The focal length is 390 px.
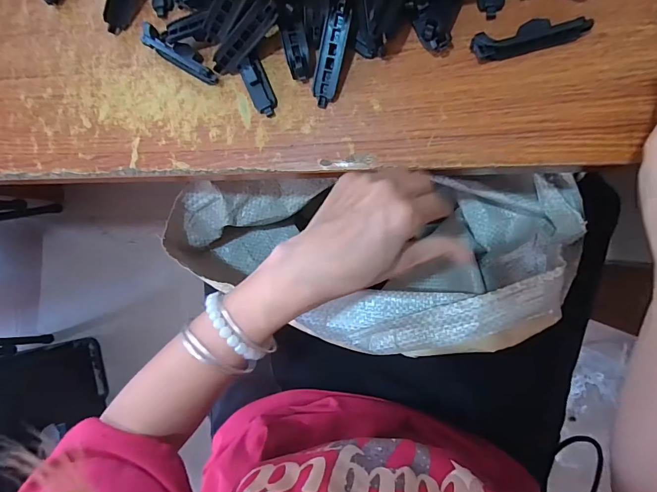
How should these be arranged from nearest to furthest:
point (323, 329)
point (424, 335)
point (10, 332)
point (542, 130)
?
point (542, 130) → point (424, 335) → point (323, 329) → point (10, 332)

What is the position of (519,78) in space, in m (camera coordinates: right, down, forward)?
(0.139, -0.122, 0.281)

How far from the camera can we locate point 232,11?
27.9cm

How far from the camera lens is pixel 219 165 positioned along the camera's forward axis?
1.041 ft

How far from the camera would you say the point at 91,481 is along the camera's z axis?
22.3cm

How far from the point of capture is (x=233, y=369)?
0.908 feet

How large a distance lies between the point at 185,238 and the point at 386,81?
0.864 ft

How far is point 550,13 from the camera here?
0.903ft

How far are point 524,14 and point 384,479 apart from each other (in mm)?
335

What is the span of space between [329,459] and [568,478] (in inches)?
17.98

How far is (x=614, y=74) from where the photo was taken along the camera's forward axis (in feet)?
0.88

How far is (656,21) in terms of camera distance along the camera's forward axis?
262 mm

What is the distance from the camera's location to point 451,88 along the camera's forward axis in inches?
11.32

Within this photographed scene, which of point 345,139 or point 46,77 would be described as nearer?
point 345,139

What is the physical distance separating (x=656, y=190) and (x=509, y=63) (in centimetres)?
12.9

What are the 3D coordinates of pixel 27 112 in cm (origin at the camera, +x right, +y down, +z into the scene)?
(-26.6, -11.9, 34.1)

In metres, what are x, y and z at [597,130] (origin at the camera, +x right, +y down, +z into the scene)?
(0.188, -0.081, 0.269)

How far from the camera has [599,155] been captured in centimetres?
27.0

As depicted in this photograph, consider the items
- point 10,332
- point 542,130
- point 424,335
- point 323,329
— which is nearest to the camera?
point 542,130

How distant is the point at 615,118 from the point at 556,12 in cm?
8.7

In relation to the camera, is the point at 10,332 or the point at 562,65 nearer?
the point at 562,65

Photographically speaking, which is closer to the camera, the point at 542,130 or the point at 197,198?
the point at 542,130

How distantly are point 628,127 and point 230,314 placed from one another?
11.97 inches
